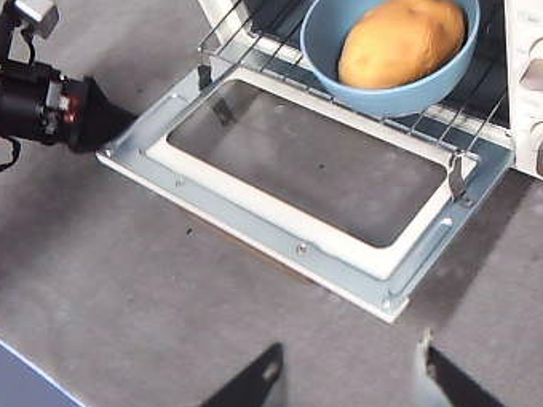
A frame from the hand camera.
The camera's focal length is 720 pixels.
Operator: how do i move the hand so it points straight at the tan potato, left/right and up/down
Robot: right by 33 millimetres; up by 16 millimetres
Operator: camera to the tan potato distance pls
Robot: 463 millimetres
